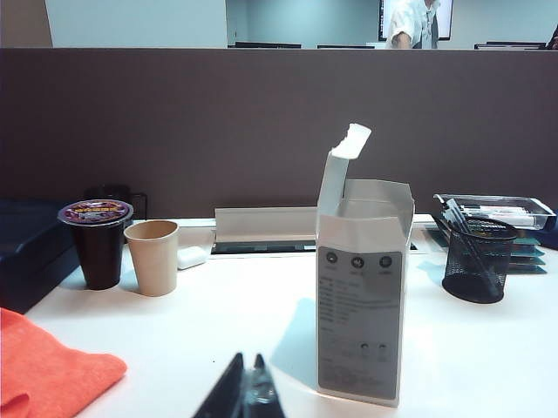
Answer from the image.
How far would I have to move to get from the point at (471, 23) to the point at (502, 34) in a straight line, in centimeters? I'd say 36.6 cm.
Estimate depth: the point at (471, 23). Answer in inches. Maybe 157.8 in.
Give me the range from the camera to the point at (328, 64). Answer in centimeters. Looks like 71.6 cm.
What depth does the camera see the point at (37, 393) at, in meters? It's roughly 0.379 m from the lens.
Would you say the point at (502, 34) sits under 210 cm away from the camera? No.
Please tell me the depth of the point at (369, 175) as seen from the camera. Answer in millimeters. The depth is 794 mm.
